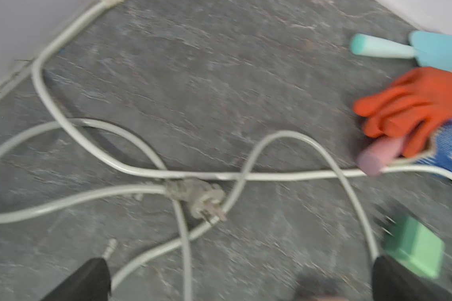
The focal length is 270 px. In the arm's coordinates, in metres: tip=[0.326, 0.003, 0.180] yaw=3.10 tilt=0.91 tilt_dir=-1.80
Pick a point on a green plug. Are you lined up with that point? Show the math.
Green plug: at (414, 246)
Where the gripper would land, going straight down: (192, 262)
Offset right in the picture ~ 0.220 m
Offset up in the picture ~ 0.009 m
Picture right, in the arm's axes = (cos(yaw), sin(yaw)) = (cos(3.10), sin(3.10)) = (-0.999, 0.042)
Picture up, in the arm's axes = (-sin(yaw), cos(yaw)) = (-0.042, -0.999)
Move = offset right * picture right + offset up * picture up = 0.220 * (-0.999, 0.042) + 0.009 * (-0.042, -0.999) = (-0.220, 0.000) m
New position = tip + move = (0.326, 0.003) + (-0.220, 0.000) = (0.106, 0.003) m
Length of the move = sqrt((-0.220)**2 + 0.000**2) = 0.220 m
Lined up (within 0.02 m)? 0.220 >= 0.02, so no
